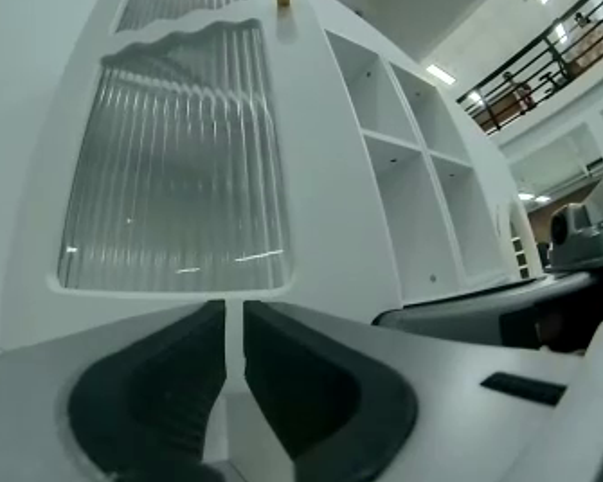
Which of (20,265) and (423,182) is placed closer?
(20,265)

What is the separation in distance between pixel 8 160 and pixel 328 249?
22.38 inches

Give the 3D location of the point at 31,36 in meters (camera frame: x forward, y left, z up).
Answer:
(0.314, 0.625, 0.456)

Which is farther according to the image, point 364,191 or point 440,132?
point 440,132

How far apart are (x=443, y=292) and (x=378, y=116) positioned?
44.9 cm

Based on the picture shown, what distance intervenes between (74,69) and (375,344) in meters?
0.350

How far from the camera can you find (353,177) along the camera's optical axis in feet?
0.549

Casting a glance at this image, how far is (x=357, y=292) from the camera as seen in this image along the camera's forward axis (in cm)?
16.6

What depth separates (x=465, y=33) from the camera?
3615 mm

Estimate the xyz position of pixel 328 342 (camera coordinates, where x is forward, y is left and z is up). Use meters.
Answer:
(0.081, -0.008, -0.029)

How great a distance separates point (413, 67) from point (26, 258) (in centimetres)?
201.3

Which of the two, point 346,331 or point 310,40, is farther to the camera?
point 310,40

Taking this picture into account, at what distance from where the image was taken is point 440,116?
0.811 m

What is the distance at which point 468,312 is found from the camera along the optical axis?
117 millimetres

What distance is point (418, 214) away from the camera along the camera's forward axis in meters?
0.610

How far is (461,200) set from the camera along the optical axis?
0.788 metres

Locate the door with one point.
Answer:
[180, 182]

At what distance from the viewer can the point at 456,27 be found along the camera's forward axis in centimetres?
344.6
